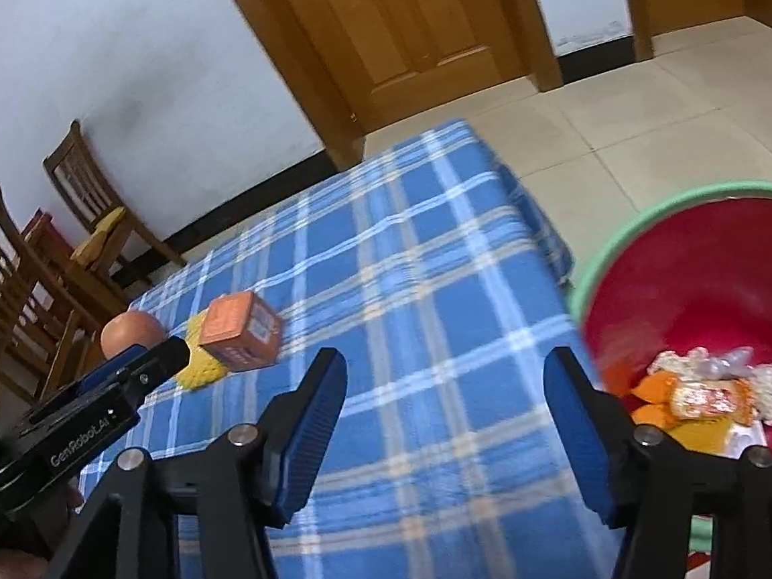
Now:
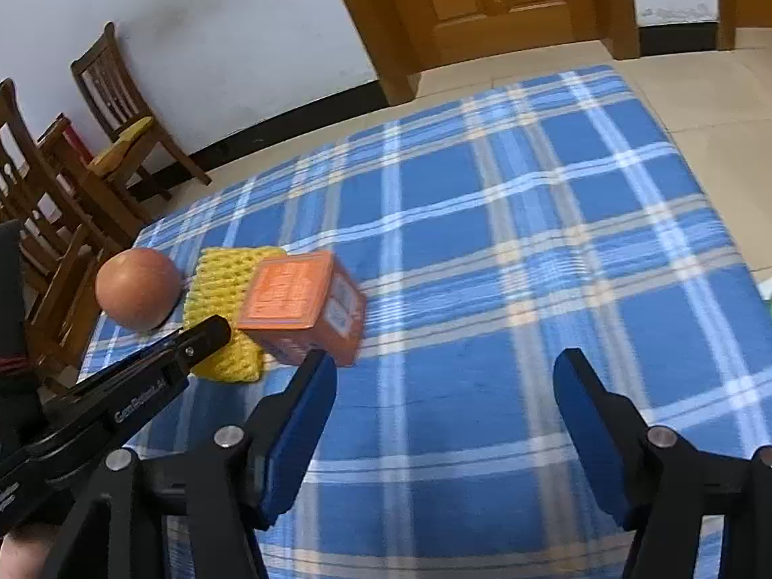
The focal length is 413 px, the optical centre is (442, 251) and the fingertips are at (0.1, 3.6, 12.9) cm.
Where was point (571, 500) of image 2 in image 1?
[401, 424]
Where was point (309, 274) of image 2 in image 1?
[239, 304]
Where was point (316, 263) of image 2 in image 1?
[243, 297]
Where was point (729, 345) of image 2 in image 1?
[511, 308]
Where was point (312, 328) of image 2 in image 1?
[240, 337]
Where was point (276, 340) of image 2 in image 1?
[222, 350]
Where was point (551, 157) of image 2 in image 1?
[403, 202]
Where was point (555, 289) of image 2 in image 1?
[395, 291]
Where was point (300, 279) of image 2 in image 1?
[233, 308]
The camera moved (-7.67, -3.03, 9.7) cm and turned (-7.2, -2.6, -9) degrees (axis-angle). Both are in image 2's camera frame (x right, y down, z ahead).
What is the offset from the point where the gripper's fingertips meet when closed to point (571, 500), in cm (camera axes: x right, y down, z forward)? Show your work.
Match in image 1: (401, 424)
Lens distortion: too large to triangulate
Depth by eye ≈ 13.3 cm
Right of the camera ≈ 5.0 cm
Down from the camera ≈ 9.7 cm
From the fingertips = (right, down, depth) − fingertips = (5.0, 9.7, 13.3) − (0.1, 3.6, 12.9) = (4.9, 6.1, 0.4) cm
Between the fingers? no
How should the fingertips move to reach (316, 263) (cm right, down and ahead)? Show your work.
Match in image 1: (243, 297)
Lens distortion: too large to triangulate
Depth by eye ≈ 19.6 cm
Right of the camera ≈ -6.2 cm
Down from the camera ≈ 0.6 cm
From the fingertips = (right, down, depth) − fingertips = (-6.2, 0.6, 19.6) − (0.1, 3.6, 12.9) = (-6.3, -3.0, 6.7) cm
Between the fingers? no
